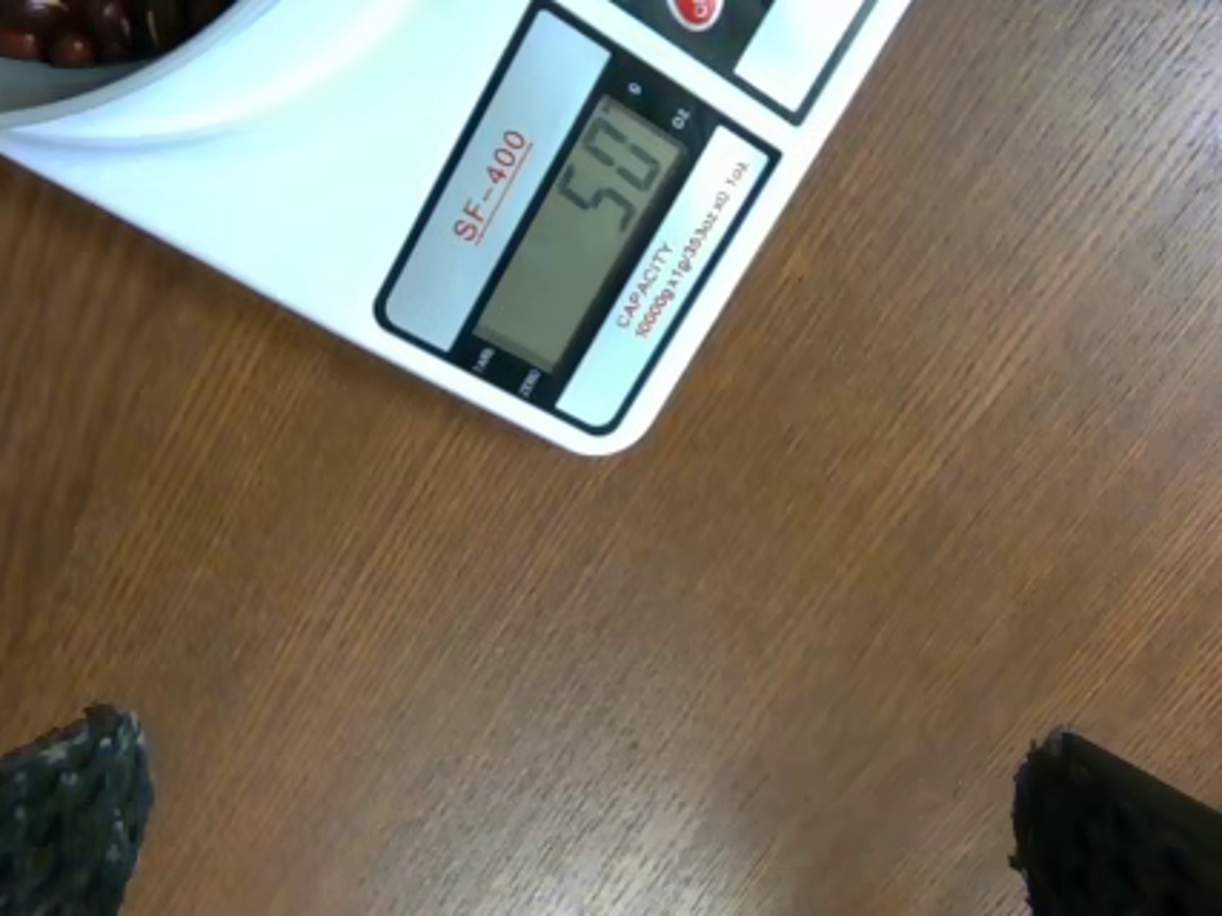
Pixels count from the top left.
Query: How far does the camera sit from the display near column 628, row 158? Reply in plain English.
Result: The display near column 628, row 158 sits 0.179 metres from the camera.
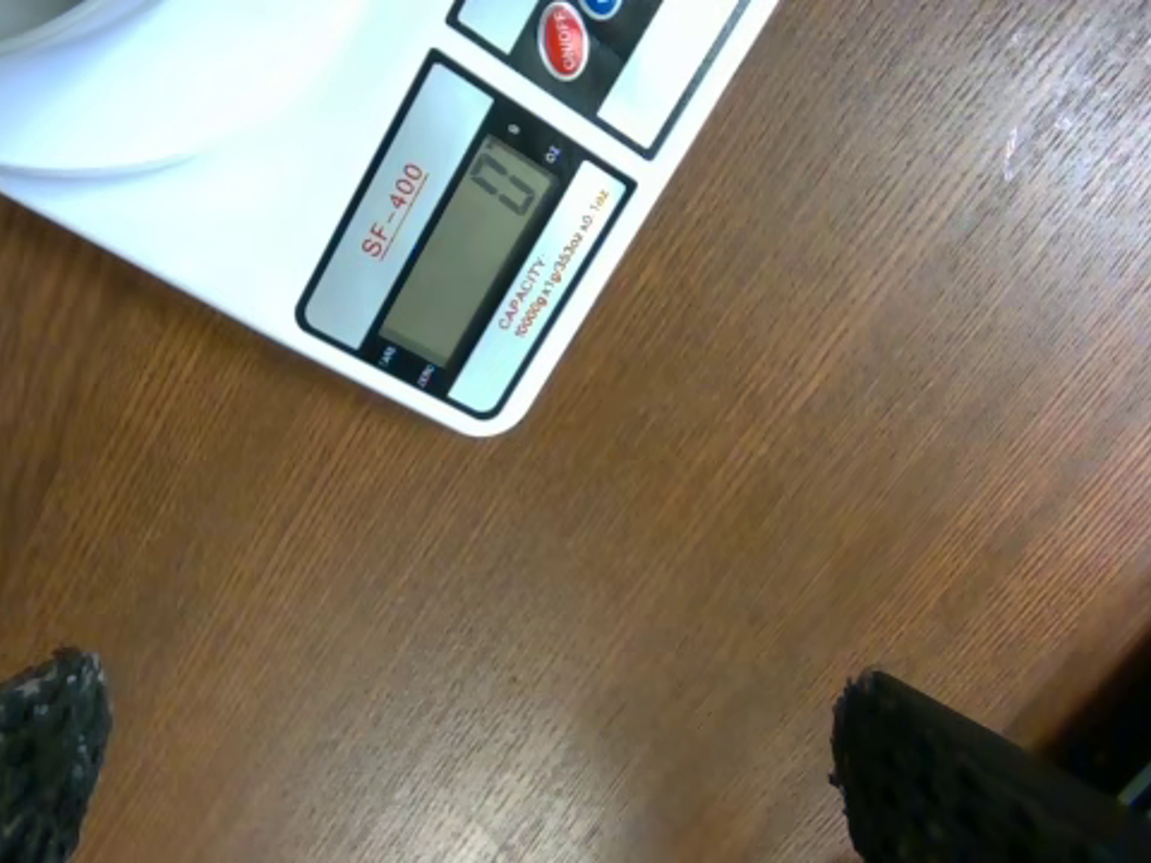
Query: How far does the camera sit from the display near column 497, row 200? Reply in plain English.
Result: The display near column 497, row 200 sits 0.179 metres from the camera.
